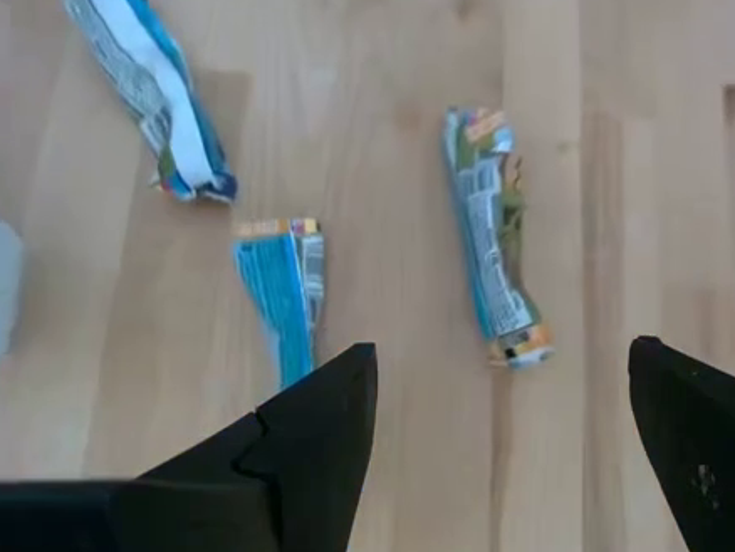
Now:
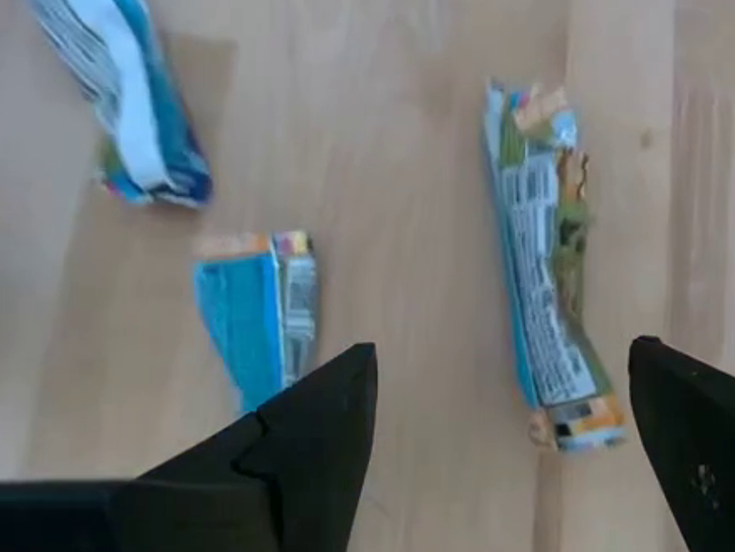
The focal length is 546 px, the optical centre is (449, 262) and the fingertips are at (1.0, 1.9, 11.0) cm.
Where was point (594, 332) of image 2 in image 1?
[530, 284]
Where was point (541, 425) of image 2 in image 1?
[495, 352]
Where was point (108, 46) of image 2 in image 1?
[155, 79]
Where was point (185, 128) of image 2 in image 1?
[216, 141]
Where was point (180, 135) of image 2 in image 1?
[214, 146]
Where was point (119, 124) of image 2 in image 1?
[173, 139]
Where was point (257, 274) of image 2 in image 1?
[281, 249]
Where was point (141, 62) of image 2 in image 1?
[185, 92]
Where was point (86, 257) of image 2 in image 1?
[141, 243]
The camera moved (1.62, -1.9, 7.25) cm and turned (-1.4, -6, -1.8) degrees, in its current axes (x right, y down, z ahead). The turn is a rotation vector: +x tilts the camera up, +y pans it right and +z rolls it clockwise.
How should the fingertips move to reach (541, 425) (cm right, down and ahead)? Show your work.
In image 1: (495, 352)
Lens distortion: small
With the camera's turn undone = (495, 352) rotated by (1.4, 6, 1.8) degrees = (550, 342)
Disparity in y = 342 - 425 = -83 px
Pixels from centre = 342 - 262 = 80 px
Depth = (focal length * move down - pixels from centre * move ahead) / disparity = (546 * (-1.9) - 80 * 7.25) / (-83) = (-1037.4 - 580) / (-83) = -1617.4 / (-83) = 19.5 cm
Right of the camera = (x - centre x) * depth / focal length = (541 - 449) * 19.5 / 546 = 3.3 cm
Down from the camera = (y - centre y) * depth / focal length = (425 - 262) * 19.5 / 546 = 5.8 cm
From the fingertips = (right, down, depth) - fingertips = (3.3, 5.8, 19.5) - (1.0, 1.9, 11.0) = (2.3, 3.9, 8.5) cm
Between the fingers? no
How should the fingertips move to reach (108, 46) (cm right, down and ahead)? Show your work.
In image 1: (155, 79)
Lens distortion: small
With the camera's turn undone = (155, 79) rotated by (1.4, 6, 1.8) degrees = (229, 65)
Disparity in x = 229 - 108 = 121 px
Pixels from centre = 229 - 449 = -220 px
Depth = (focal length * move right - pixels from centre * move ahead) / disparity = (546 * 1.62 - (-220) * 7.25) / 121 = (884.52 - (-1595)) / 121 = 2479.52 / 121 = 20.5 cm
Right of the camera ≈ -13.0 cm
Down from the camera ≈ -8.2 cm
From the fingertips = (right, down, depth) - fingertips = (-13.0, -8.2, 20.5) - (1.0, 1.9, 11.0) = (-14.0, -10.1, 9.5) cm
Between the fingers? no
